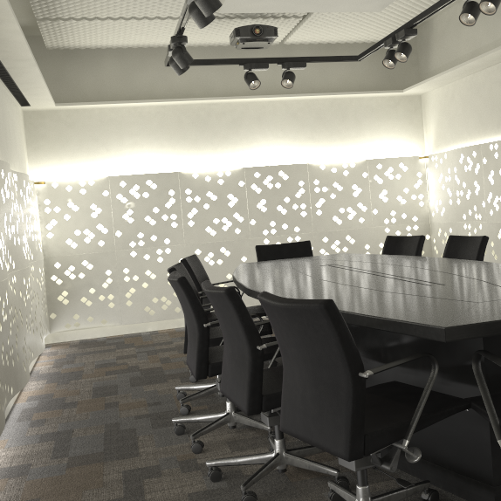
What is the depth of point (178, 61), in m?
4.73
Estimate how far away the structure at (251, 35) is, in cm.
590.1
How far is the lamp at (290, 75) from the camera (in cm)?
566.7
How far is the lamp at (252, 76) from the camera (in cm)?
557.7
